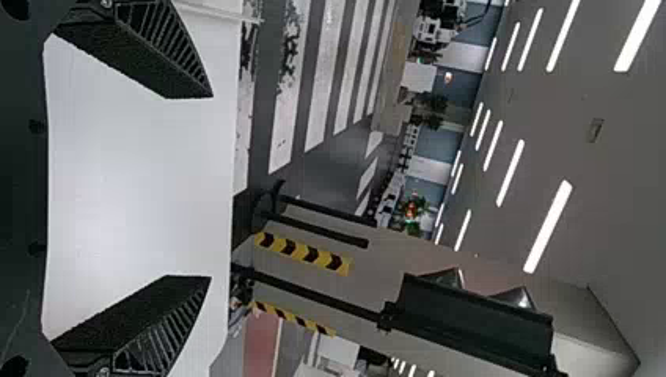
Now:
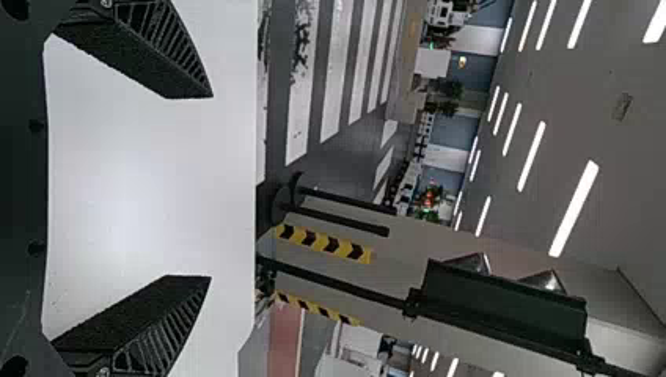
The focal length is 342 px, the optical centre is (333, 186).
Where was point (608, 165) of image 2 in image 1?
[582, 185]
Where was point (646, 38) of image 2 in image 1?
[617, 66]
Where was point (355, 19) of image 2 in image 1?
[344, 32]
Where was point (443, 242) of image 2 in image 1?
[421, 256]
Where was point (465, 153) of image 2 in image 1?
[448, 165]
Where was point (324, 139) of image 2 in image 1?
[308, 148]
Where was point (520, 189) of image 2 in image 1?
[499, 204]
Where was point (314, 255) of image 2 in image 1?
[293, 264]
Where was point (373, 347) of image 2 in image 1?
[350, 357]
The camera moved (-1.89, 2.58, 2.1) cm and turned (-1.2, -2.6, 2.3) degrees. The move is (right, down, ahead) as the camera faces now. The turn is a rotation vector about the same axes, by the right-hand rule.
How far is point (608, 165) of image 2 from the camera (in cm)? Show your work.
In image 1: (582, 185)
Lens distortion: small
Corrected for the turn = (582, 185) rotated by (1.2, 2.6, -2.3) degrees = (606, 167)
Shift in x = 606 - 608 = -2 px, too small to triangulate
Estimated depth: about 326.2 cm
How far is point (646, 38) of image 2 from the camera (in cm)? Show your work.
In image 1: (617, 66)
Lens distortion: small
Corrected for the turn = (617, 66) rotated by (1.2, 2.6, -2.3) degrees = (641, 41)
Shift in x = 641 - 646 = -5 px, too small to triangulate
Estimated depth: about 313.7 cm
